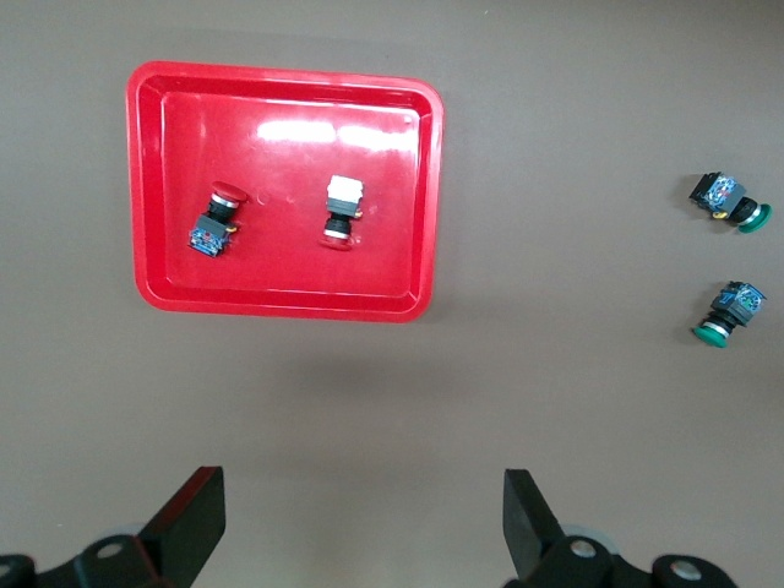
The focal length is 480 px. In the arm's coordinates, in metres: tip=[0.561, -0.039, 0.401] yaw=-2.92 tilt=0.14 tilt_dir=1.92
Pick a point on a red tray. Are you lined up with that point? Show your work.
Red tray: at (283, 262)
Going straight down, the gripper lands at: (380, 274)
Offset right in the image ≈ -0.112 m
Offset up in the image ≈ 0.016 m
Image right, in the arm's axes = (cos(yaw), sin(yaw)) = (cos(-2.92), sin(-2.92)) = (-0.976, -0.220)
Image up, in the arm's axes = (-sin(yaw), cos(yaw)) = (0.220, -0.976)
Move = offset right · image right + offset up · image up = -0.112 · (-0.976, -0.220) + 0.016 · (0.220, -0.976) = (0.113, 0.009) m
Goal = tip + move = (0.561, -0.039) + (0.113, 0.009) = (0.674, -0.030) m
Distance to move = √(0.113² + 0.009²) = 0.113 m
Lined up (within 0.02 m)? 0.113 ≥ 0.02, so no
